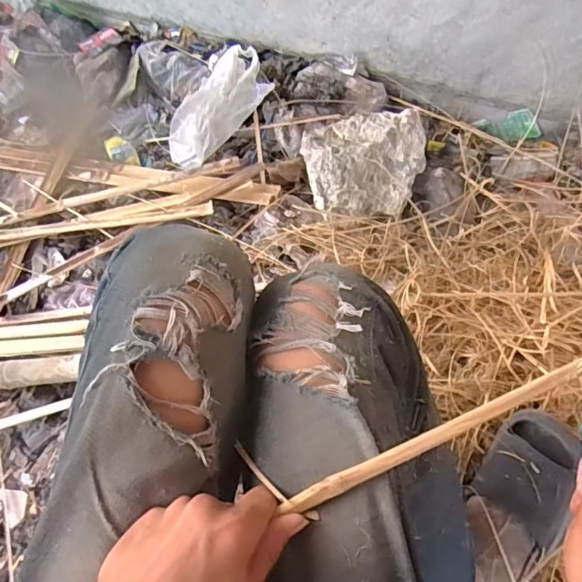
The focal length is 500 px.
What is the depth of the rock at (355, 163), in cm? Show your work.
Endpoints: (299, 153), (425, 153)
Physical span: about 22.8 cm
Apparent span = 425 - 299 = 126 px
Depth = focal length * physical span / apparent span = 500 * 22.8 / 126 = 90.5 cm
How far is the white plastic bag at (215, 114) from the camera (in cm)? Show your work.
Endpoints: (257, 55), (170, 155)
Physical span: about 25.9 cm
Apparent span = sqrt((257 - 170)^2 + (155 - 55)^2) = 133 px
Depth = focal length * physical span / apparent span = 500 * 25.9 / 133 = 97.4 cm
